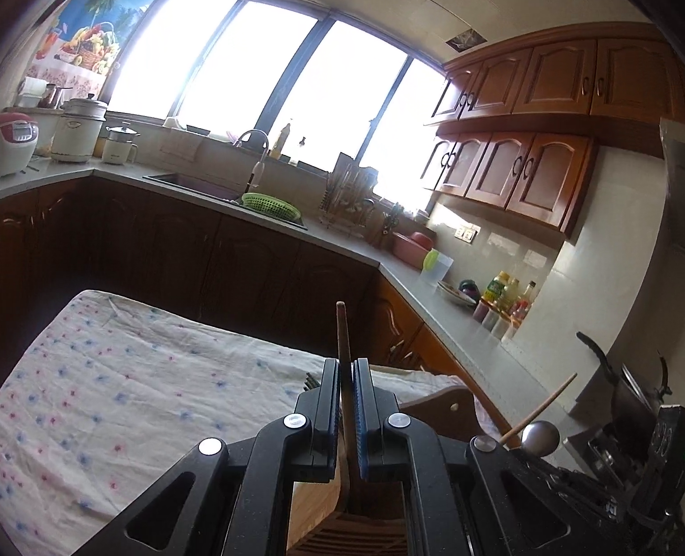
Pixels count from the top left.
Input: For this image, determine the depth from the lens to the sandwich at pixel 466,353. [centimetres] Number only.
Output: Sandwich not visible.
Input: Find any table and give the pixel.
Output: 118,394
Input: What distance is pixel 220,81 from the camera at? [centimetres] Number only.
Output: 145
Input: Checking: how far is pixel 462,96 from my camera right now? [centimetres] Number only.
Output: 143
